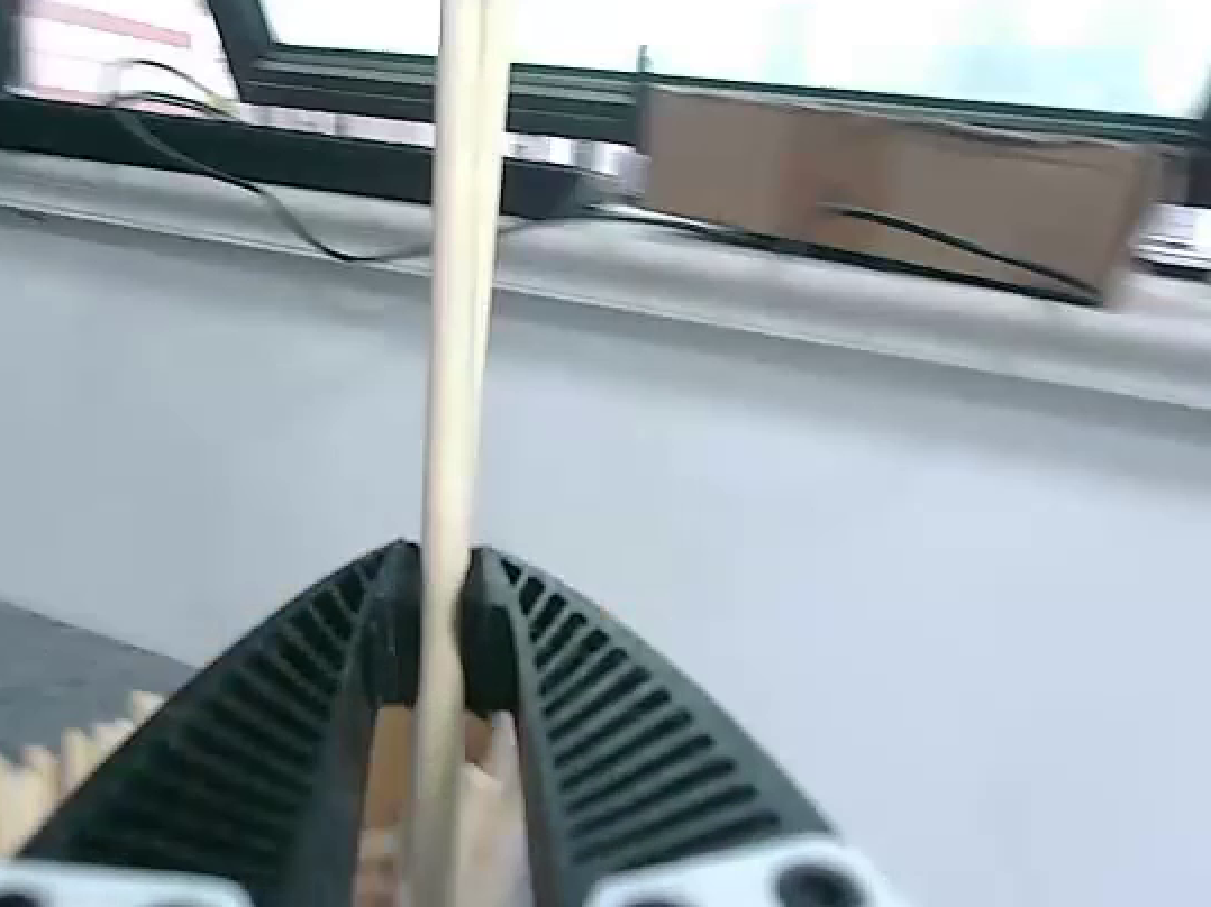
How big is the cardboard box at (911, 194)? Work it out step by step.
Actual size ≈ 16.8 cm
Edges: (649, 161), (1137, 224)
Apparent size = √((1137 - 649)² + (224 - 161)²) = 492 px
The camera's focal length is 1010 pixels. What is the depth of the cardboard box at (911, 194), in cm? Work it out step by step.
Depth = focal length × actual size / apparent size = 1010 × 16.8 / 492 = 34.5 cm
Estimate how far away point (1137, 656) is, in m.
0.37
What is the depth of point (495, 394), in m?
0.45
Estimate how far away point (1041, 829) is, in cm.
39.5
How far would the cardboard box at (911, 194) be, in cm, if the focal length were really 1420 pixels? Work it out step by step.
Depth = focal length × actual size / apparent size = 1420 × 16.8 / 492 = 48.5 cm
